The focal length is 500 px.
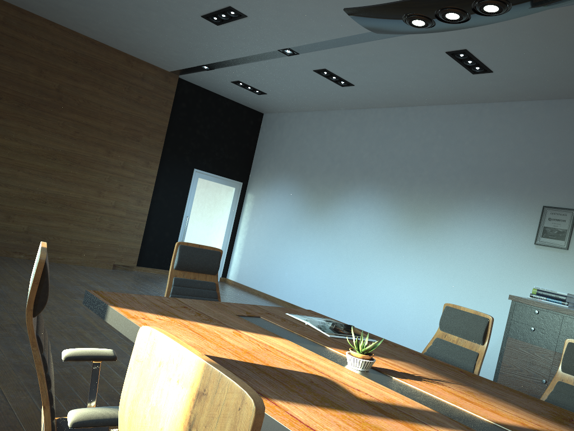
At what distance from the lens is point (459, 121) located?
7143 millimetres

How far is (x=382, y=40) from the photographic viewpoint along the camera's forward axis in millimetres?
5621

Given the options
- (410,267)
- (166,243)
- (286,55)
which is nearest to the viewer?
(286,55)

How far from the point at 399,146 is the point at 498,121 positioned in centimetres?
157

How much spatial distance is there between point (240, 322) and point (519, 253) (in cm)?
467

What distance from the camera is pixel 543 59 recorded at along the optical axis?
17.1 ft

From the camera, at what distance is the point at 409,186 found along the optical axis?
7595mm

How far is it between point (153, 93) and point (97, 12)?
6.98ft

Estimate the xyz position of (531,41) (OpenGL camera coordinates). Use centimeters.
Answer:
(240, 193, -488)

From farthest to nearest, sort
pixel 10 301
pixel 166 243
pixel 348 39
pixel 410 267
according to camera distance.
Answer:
pixel 166 243
pixel 410 267
pixel 348 39
pixel 10 301

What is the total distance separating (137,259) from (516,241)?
21.0 feet

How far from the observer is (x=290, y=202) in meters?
9.55

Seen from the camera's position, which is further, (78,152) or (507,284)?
(78,152)

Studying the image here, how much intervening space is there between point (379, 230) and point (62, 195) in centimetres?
520

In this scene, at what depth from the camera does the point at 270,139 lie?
10330mm

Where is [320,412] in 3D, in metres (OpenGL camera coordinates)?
(0.11, -0.58, -1.66)

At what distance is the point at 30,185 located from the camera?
784cm

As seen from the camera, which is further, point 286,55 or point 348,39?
point 286,55

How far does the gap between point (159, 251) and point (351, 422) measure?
8381 mm

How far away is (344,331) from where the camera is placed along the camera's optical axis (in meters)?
3.20

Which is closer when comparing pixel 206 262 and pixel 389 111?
pixel 206 262

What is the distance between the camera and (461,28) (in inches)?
97.6

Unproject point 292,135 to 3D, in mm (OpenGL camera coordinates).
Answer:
(105, 2037, -9838)
